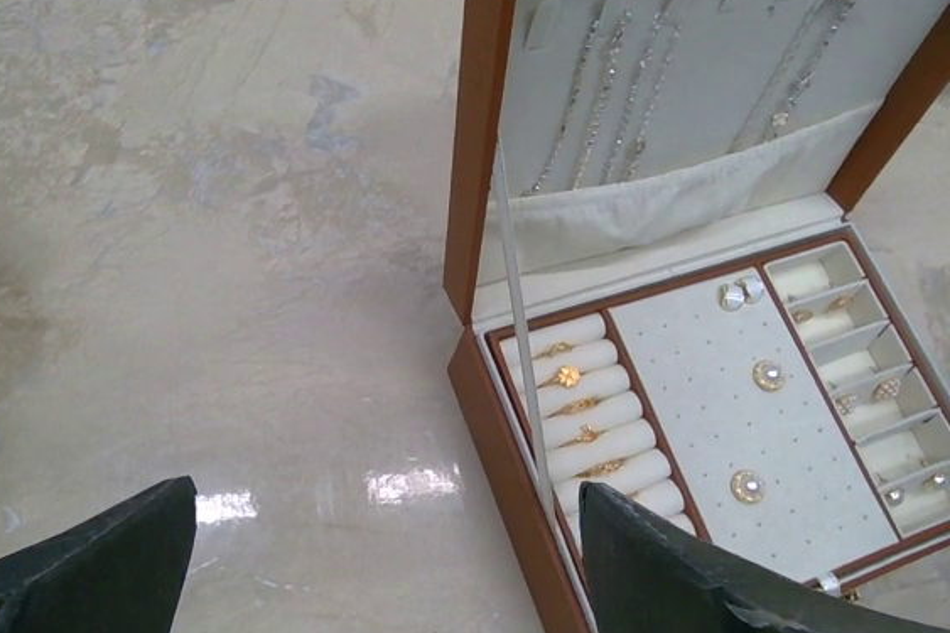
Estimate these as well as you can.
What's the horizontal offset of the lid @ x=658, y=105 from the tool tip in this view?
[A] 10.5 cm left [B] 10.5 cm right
[B]
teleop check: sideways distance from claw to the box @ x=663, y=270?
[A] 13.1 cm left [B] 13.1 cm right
[B]
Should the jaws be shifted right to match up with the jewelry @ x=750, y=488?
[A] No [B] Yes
[B]
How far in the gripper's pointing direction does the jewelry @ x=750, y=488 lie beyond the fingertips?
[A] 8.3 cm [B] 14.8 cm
[A]
